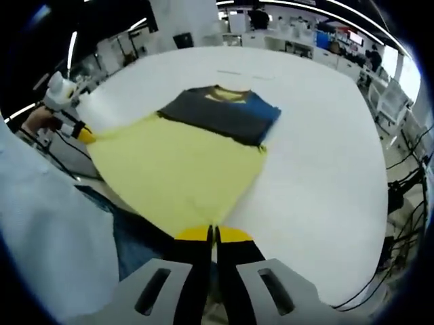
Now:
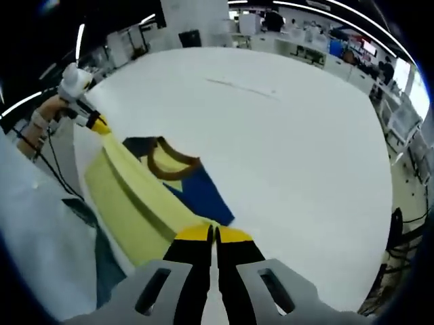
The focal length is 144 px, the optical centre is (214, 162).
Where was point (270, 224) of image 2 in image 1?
[293, 154]
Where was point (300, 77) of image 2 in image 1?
[292, 67]
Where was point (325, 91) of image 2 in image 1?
[313, 76]
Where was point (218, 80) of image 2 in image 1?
[226, 71]
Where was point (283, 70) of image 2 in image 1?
[277, 62]
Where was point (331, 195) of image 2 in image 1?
[329, 138]
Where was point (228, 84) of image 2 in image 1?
[235, 74]
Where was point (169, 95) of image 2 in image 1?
[186, 83]
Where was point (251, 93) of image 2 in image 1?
[256, 78]
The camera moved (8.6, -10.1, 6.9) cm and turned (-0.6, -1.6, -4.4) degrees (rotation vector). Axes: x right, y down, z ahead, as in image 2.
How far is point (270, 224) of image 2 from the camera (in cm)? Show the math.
In image 1: (293, 154)
Lens distortion: too large to triangulate
Estimated depth ≈ 19.2 cm
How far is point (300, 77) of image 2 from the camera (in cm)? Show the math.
In image 1: (292, 67)
Lens distortion: too large to triangulate
Estimated depth ≈ 45.7 cm
